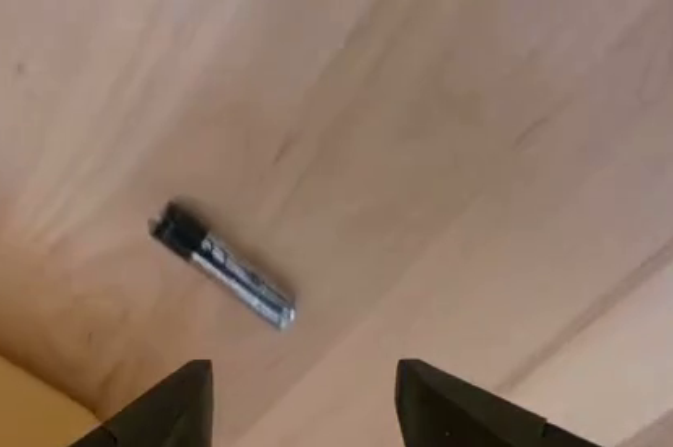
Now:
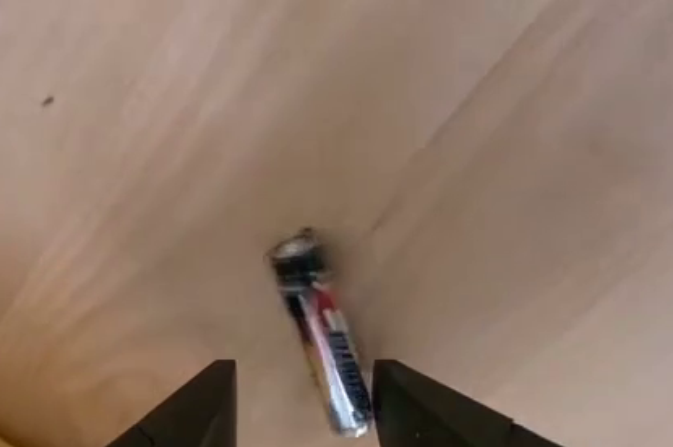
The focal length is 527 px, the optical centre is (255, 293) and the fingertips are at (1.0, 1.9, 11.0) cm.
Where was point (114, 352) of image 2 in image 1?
[83, 273]
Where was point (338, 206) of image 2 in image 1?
[251, 143]
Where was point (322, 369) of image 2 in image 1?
[240, 293]
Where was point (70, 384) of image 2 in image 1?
[49, 303]
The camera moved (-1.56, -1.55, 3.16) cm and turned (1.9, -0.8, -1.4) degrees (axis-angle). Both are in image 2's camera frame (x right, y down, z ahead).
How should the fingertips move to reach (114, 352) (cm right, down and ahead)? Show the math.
In image 1: (83, 273)
Lens distortion: small
Without the rotation = (83, 273) rotated by (-1.9, 0.8, 1.4) degrees = (92, 286)
Disparity in y = 286 − 352 = -66 px
Pixels from centre = 286 − 293 = -7 px
Depth = (focal length × move down − pixels from centre × move ahead) ÷ disparity = (527 × (-1.55) − (-7) × 3.16) ÷ (-66) = (-816.85 − (-22.12)) ÷ (-66) = -794.73 ÷ (-66) = 12.0 cm
Right of the camera = (x − centre x) × depth ÷ focal length = (114 − 255) × 12.0 ÷ 527 = -3.2 cm
Down from the camera = (y − centre y) × depth ÷ focal length = (352 − 293) × 12.0 ÷ 527 = 1.3 cm
Offset = (right, down, depth) − fingertips = (-3.2, 1.3, 12.0) − (1.0, 1.9, 11.0) = (-4.2, -0.6, 1.0) cm
Between the fingers? maybe
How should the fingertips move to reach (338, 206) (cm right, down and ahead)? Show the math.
In image 1: (251, 143)
Lens distortion: small
Without the rotation = (251, 143) rotated by (-1.9, 0.8, 1.4) degrees = (262, 162)
Disparity in x = 262 − 338 = -76 px
Pixels from centre = 262 − 255 = 7 px
Depth = (focal length × move right − pixels from centre × move ahead) ÷ disparity = (527 × (-1.56) − 7 × 3.16) ÷ (-76) = (-822.12 − 22.12) ÷ (-76) = -844.24 ÷ (-76) = 11.1 cm
Right of the camera = (x − centre x) × depth ÷ focal length = (338 − 255) × 11.1 ÷ 527 = 1.7 cm
Down from the camera = (y − centre y) × depth ÷ focal length = (206 − 293) × 11.1 ÷ 527 = -1.8 cm
Offset = (right, down, depth) − fingertips = (1.7, -1.8, 11.1) − (1.0, 1.9, 11.0) = (0.7, -3.7, 0.1) cm
Between the fingers? no
